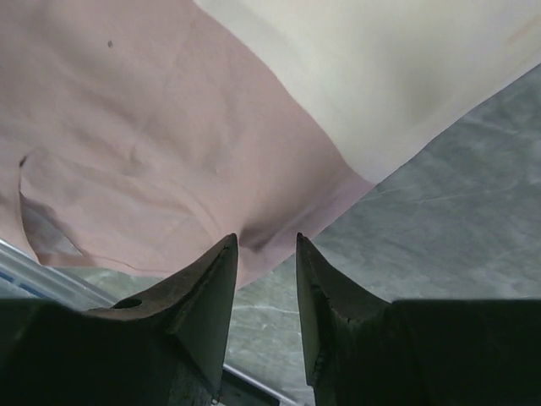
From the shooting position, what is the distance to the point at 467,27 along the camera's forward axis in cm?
9.4

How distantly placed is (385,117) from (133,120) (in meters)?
0.10

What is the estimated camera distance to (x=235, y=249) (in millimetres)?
145

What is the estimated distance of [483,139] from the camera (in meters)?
0.12

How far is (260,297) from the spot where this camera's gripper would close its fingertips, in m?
0.09

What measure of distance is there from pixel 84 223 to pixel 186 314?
17.2 cm

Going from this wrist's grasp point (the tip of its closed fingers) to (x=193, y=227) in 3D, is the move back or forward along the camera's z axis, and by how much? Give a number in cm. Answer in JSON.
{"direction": "forward", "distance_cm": 3.7}

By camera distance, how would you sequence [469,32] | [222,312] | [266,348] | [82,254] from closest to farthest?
[469,32] < [222,312] < [82,254] < [266,348]

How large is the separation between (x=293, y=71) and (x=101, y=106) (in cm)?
8.7

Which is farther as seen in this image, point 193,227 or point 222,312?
point 193,227

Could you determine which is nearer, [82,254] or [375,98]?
[375,98]

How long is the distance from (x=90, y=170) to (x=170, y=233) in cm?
5.4

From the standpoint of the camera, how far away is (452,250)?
15.6 centimetres

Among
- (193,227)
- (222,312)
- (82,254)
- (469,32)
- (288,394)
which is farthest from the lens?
(288,394)

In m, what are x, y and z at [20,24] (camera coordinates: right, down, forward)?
(-0.098, -0.068, 0.126)

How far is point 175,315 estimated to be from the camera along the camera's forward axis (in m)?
0.07

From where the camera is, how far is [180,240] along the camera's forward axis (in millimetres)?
198

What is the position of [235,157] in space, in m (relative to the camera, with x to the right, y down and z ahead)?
(-0.018, -0.019, 0.145)

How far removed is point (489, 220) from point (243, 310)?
0.17 metres

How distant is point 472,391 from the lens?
0.03 meters

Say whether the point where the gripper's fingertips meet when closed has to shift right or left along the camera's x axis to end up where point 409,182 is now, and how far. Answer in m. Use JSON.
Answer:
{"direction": "right", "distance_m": 0.060}

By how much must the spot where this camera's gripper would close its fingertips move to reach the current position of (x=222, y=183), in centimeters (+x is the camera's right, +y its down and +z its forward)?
(-2.0, -2.7, 0.6)

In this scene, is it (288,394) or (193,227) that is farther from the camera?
(288,394)

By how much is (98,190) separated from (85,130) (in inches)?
1.59

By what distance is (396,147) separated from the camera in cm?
12.5

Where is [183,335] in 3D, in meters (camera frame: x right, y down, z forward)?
(-0.020, 0.028, 0.070)

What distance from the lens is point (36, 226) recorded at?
227mm
